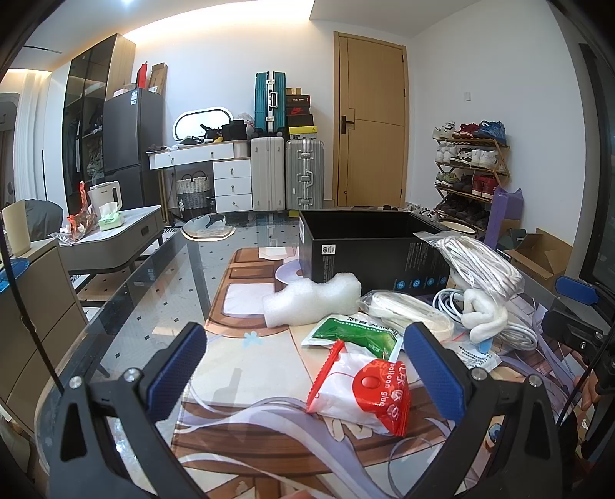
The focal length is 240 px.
Operator: Along the camera's viewing axis, how much farther is the spot at x=334, y=147 than the spot at x=322, y=369?
A: 2.24 m
B: 4.11 m
Robot: A
Operator: So how far away from us is the spot at x=290, y=61 in this picture?
A: 1.90 m
B: 0.97 m
Robot: A
Operator: Between the spot at x=297, y=157 and the spot at x=418, y=188, how far is it?
A: 0.76 m
B: 1.47 m
Robot: B
Operator: Which is the closer of the two, the spot at x=301, y=249 or the spot at x=297, y=157?
A: the spot at x=301, y=249
B: the spot at x=297, y=157
Robot: A
Operator: What distance separates the spot at x=155, y=201 from the camera?
A: 3.24 m
B: 5.19 m
C: 1.26 m
D: 2.03 m
Robot: D
Operator: The spot at x=290, y=61 to the spot at x=322, y=369, how far?
A: 5.63 m
B: 2.80 m
Robot: B
Operator: Check whether the distance from the camera to the spot at x=418, y=188 exceeds 3 m.
A: No
B: Yes
Robot: A
Operator: Please determine how far apart the spot at x=334, y=147 and the spot at x=301, y=249 are.
A: 2.43 m
B: 1.14 m
Robot: A
